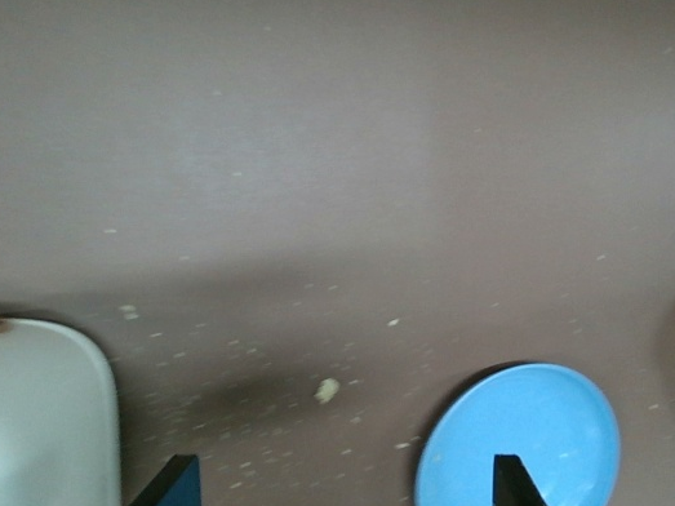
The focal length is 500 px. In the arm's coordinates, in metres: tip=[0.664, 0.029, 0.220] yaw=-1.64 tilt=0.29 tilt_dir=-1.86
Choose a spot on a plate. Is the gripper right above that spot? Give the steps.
Plate: at (537, 412)
Spot straight below the gripper: (283, 316)
Error right in the image: about 0.222 m
Error up in the image: about -0.107 m
Image right, in the arm's axes = (cos(yaw), sin(yaw)) = (cos(-1.64), sin(-1.64)) = (-0.069, -0.998)
Image up, in the arm's axes = (-sin(yaw), cos(yaw)) = (0.998, -0.069)
Move = error right * image right + error up * image up = 0.222 * (-0.069, -0.998) + (-0.107) * (0.998, -0.069) = (-0.122, -0.214) m
Goal = tip + move = (0.664, 0.029) + (-0.122, -0.214) = (0.542, -0.185) m
Length of the move = sqrt((-0.122)^2 + (-0.214)^2) = 0.246 m
Lined up (within 0.02 m)? 0.246 >= 0.02, so no
